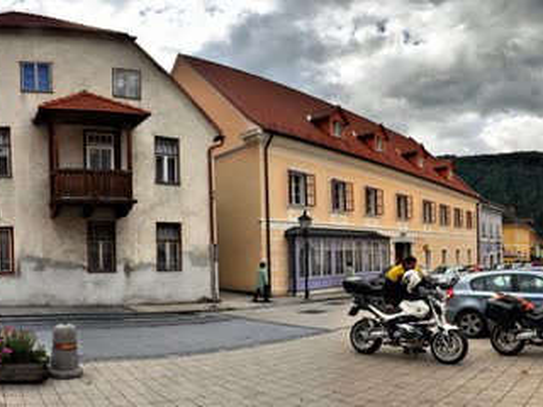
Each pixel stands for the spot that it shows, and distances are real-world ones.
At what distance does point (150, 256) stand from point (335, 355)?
10818mm

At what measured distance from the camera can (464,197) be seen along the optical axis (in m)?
48.8

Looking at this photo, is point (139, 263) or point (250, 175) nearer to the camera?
point (139, 263)

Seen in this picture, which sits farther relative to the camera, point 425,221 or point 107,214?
point 425,221

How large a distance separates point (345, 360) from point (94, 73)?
42.6 ft

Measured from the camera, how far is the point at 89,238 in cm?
2081

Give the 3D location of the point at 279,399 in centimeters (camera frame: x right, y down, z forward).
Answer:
(7, 204, 834)

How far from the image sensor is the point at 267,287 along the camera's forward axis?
23789 millimetres

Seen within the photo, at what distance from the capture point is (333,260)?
29.4 m

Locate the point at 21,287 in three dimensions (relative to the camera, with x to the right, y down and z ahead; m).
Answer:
(-6.36, 2.13, 20.07)

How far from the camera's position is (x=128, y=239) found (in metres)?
21.2

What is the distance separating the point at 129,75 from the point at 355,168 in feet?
42.1

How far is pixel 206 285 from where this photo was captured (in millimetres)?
22685

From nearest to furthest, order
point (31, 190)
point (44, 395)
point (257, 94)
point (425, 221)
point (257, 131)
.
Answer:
point (44, 395), point (31, 190), point (257, 131), point (257, 94), point (425, 221)

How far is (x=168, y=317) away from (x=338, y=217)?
13.2 m

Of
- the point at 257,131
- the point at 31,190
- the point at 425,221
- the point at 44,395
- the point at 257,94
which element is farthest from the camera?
the point at 425,221

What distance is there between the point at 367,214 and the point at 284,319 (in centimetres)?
1555

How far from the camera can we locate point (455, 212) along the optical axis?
153 feet

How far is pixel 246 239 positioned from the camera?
26.7 metres

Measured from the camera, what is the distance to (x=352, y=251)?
101 feet

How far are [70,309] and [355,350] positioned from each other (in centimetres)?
979

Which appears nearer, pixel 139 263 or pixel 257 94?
pixel 139 263

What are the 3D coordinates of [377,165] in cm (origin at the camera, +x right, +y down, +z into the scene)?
(443, -161, 3395)
